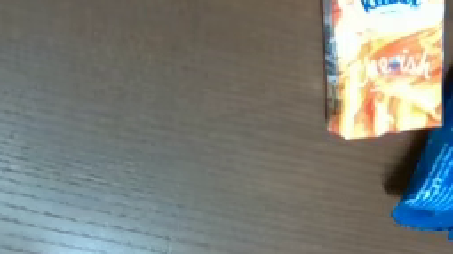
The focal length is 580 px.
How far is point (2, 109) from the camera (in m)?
0.27
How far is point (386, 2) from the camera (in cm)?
26.0
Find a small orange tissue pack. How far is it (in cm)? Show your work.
Position in the image: (382, 11)
Edge pixels: (326, 59), (442, 54)
Apparent size = √((442 - 326)² + (59 - 54)²) = 116 px
Actual size ≈ 5.5 cm
Depth = focal length × actual size / apparent size = 580 × 5.5 / 116 = 27.5 cm
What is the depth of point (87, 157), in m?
0.28
